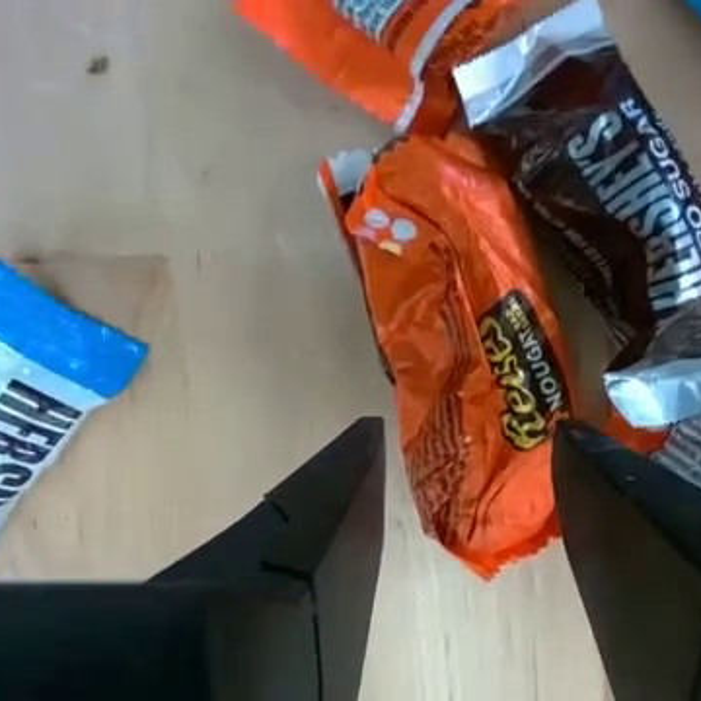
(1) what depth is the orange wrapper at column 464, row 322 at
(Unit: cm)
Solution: The orange wrapper at column 464, row 322 sits about 11.1 cm away.
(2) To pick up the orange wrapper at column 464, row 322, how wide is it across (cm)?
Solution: 3.2 cm or so.
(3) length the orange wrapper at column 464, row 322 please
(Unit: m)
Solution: It comes to about 0.081 m.
